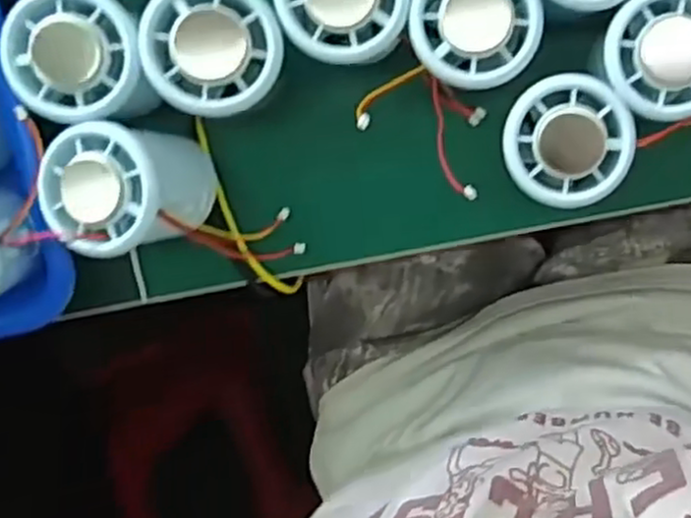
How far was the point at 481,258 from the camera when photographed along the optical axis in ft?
1.85

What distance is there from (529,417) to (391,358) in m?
0.15

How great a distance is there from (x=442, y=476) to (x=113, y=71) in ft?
0.81

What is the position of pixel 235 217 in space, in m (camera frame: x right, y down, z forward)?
(-0.054, -0.021, 0.391)

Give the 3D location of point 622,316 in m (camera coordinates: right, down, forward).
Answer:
(0.194, 0.040, 0.491)

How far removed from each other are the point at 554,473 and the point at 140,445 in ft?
1.81

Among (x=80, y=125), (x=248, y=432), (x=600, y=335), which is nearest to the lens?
(x=80, y=125)

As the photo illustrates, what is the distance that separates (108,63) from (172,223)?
2.93 inches

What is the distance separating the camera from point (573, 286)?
52.5 cm

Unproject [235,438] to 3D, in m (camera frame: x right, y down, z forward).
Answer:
(-0.120, 0.207, 0.895)

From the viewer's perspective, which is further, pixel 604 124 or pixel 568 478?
pixel 568 478

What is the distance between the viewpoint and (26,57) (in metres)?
0.34

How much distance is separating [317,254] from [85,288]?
0.370 ft

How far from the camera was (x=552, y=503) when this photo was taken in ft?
1.10

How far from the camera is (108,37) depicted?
33.3 centimetres

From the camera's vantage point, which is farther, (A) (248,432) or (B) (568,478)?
(A) (248,432)

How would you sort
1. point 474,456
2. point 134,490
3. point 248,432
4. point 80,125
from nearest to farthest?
point 80,125
point 474,456
point 134,490
point 248,432

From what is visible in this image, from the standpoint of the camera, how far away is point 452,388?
493mm

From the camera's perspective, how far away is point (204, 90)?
0.32 meters

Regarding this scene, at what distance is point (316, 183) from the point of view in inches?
15.98

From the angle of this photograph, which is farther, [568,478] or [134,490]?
[134,490]

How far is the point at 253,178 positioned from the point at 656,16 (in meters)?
0.21

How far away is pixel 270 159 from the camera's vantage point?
398mm
